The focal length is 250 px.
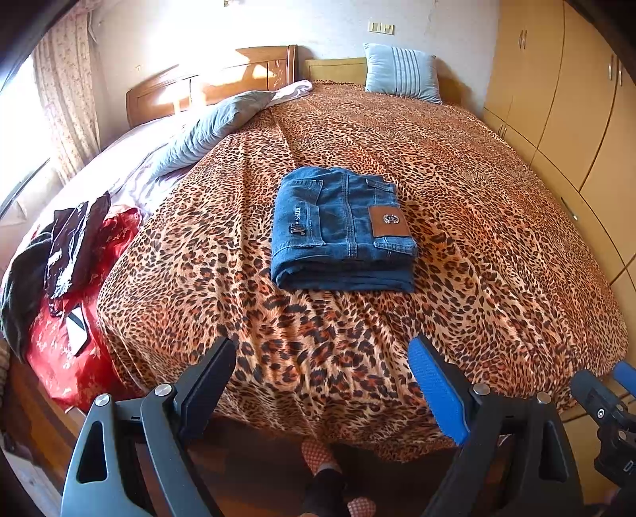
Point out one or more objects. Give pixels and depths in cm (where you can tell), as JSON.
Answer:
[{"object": "wooden headboard", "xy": [207, 86], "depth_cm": 153.9}, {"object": "leopard-print bedspread", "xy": [457, 247]}, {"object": "pants", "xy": [343, 229]}, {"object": "striped blue pillow", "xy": [402, 74], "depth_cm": 117.3}, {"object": "grey quilt", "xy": [211, 127]}]

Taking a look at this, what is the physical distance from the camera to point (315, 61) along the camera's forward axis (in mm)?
1406

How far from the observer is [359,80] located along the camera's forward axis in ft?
4.75

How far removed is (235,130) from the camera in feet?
2.36

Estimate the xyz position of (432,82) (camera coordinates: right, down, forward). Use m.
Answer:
(0.760, -1.248, 1.170)

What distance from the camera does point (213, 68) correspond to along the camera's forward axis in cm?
142.9

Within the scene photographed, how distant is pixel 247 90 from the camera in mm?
1572

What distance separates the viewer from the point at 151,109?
163.0 centimetres

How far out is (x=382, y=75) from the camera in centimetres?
120.5

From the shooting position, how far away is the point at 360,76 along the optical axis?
141.8 centimetres
